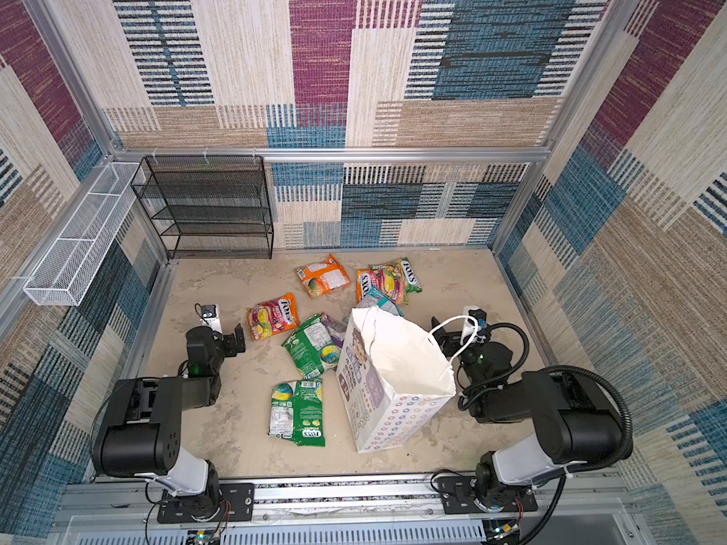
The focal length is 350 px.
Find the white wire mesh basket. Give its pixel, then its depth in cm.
(65, 276), 71.2 cm
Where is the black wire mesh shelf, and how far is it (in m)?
(204, 207), 1.135 m
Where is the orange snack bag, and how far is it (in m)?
(321, 278), 1.112 m
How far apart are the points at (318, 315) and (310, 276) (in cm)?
18.1
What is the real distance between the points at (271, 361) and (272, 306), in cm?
17.0
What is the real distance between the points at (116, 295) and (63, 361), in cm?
25.0
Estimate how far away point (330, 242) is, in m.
1.268
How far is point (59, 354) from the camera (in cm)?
75.7
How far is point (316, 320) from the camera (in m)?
0.983
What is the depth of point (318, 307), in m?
1.091
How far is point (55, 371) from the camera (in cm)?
74.8
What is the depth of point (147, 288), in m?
1.160
